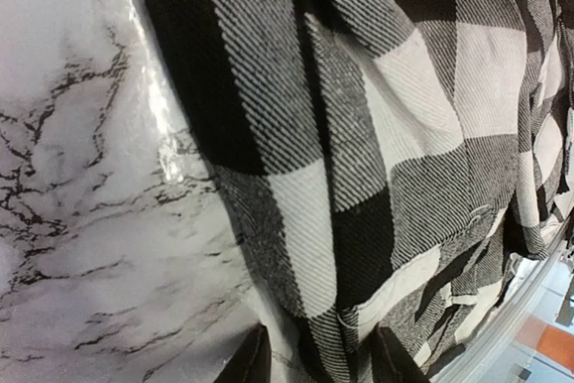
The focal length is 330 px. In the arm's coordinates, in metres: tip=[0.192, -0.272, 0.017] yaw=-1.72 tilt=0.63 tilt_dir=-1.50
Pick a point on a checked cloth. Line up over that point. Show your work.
Checked cloth: pixel (378, 78)
Going straight down, the gripper lands at: (320, 343)
Gap right in the image ~ 0.015 m
Gap up in the image ~ 0.076 m
Image right, in the arm's axes = (cos(yaw), sin(yaw)) = (cos(-1.72), sin(-1.72)) = (-0.149, -0.989)
Image up, in the arm's axes = (-sin(yaw), cos(yaw)) = (0.989, -0.149)
Move = gap right * image right + gap up * image up = 0.015 * (-0.149, -0.989) + 0.076 * (0.989, -0.149) = (0.073, -0.026) m
Target = tip + move = (0.192, -0.272) + (0.073, -0.026) = (0.265, -0.298) m
Length of the move = sqrt(0.073**2 + (-0.026)**2) = 0.077 m
Lined up already (within 0.02 m)? 0.077 >= 0.02, so no
